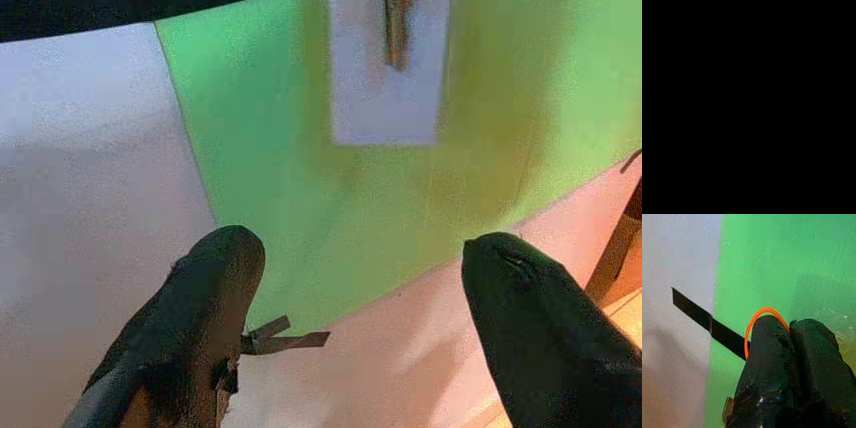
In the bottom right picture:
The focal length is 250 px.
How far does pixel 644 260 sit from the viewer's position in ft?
0.851

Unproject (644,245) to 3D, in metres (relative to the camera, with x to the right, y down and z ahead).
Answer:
(-0.102, -0.074, 0.250)

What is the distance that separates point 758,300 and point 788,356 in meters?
0.087

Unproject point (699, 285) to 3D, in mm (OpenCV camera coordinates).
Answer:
(-38, -28, 196)

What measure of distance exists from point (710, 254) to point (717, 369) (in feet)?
0.297

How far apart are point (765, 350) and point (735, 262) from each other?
0.335 feet

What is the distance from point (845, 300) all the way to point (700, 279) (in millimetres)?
119

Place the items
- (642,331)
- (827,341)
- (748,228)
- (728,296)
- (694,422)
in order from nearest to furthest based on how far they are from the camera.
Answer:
(827,341) → (748,228) → (728,296) → (694,422) → (642,331)

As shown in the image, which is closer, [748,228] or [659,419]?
[748,228]

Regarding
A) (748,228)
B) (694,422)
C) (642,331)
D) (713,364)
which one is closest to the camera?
(748,228)

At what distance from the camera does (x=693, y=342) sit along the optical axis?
0.225 metres

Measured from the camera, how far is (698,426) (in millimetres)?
257

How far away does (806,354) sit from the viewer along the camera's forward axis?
7.1 cm

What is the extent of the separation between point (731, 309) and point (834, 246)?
0.086m

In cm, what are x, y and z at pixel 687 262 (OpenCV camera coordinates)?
(-4.9, -4.7, 20.1)

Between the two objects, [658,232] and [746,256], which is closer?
[746,256]

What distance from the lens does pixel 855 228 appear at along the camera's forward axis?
0.099 metres

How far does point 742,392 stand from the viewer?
6.4 cm

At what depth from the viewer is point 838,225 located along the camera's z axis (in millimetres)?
104

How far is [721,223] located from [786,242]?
0.056m

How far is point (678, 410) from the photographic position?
0.933ft

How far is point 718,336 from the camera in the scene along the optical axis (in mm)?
194

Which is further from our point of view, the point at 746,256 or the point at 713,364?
the point at 713,364
